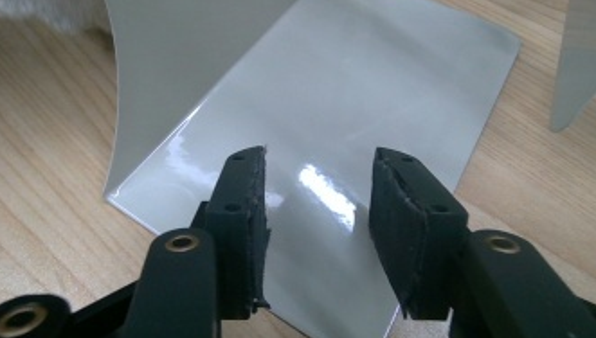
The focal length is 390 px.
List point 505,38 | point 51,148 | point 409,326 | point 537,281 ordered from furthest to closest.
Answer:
1. point 505,38
2. point 51,148
3. point 409,326
4. point 537,281

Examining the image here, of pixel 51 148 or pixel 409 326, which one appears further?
pixel 51 148

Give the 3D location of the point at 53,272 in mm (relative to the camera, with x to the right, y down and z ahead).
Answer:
(-66, 28, 102)

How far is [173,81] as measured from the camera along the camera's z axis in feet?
0.41

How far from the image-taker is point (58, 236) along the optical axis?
0.353 ft

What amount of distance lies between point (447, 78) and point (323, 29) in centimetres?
5.0

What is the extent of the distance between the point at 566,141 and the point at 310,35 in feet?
0.31

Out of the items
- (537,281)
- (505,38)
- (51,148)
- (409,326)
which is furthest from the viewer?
(505,38)

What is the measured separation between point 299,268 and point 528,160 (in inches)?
3.17

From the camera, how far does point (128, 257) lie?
0.345 ft

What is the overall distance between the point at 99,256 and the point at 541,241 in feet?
0.40

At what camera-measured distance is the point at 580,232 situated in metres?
0.11

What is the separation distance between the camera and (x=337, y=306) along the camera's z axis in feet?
0.33

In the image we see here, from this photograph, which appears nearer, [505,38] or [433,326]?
[433,326]

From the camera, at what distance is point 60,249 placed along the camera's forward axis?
106 millimetres

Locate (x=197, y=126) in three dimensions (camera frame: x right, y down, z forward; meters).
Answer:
(-0.033, -0.014, 0.128)

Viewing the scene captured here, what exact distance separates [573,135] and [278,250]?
0.10 meters

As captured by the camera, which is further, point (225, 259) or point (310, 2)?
point (310, 2)

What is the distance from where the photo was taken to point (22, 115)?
5.04 inches

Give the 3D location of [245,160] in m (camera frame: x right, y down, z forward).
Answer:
(-0.011, -0.002, 0.085)

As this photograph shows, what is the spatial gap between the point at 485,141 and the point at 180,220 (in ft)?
0.32

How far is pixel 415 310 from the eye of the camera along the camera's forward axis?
0.237 ft

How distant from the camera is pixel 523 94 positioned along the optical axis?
0.456 feet
